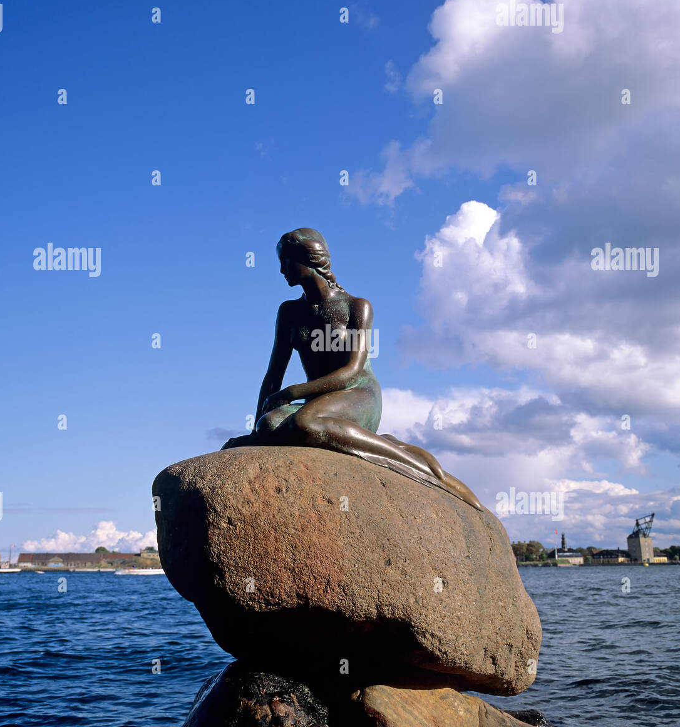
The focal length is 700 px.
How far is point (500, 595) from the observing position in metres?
5.91

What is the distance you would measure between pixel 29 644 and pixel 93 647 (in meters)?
1.69

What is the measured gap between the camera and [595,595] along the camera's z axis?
1400 inches

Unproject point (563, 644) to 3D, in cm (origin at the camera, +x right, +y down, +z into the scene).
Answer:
(523, 656, 1619)

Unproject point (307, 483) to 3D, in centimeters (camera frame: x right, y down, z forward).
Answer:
(-24, 89, 518)

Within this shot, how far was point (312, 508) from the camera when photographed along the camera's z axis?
200 inches

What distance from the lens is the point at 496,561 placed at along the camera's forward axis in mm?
6035

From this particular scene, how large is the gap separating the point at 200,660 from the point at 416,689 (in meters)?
9.39

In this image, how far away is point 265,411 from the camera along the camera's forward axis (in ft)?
21.9

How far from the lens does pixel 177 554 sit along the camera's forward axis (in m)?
5.12

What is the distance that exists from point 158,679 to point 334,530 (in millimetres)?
8458

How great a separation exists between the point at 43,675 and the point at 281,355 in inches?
335

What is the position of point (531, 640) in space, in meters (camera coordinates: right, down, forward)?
(1.74, 2.52, 6.32)

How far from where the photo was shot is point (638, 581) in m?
51.5

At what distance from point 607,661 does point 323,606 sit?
11029 mm

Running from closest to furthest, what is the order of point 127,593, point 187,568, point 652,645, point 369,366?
point 187,568, point 369,366, point 652,645, point 127,593

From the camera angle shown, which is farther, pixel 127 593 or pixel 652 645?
pixel 127 593

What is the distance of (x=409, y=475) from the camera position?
19.6 ft

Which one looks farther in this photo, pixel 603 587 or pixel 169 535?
pixel 603 587

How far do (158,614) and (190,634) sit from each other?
27.0 feet

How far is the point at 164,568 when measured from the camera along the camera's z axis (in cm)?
565

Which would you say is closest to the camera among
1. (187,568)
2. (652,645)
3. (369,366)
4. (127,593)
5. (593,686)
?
(187,568)

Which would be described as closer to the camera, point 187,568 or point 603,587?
point 187,568
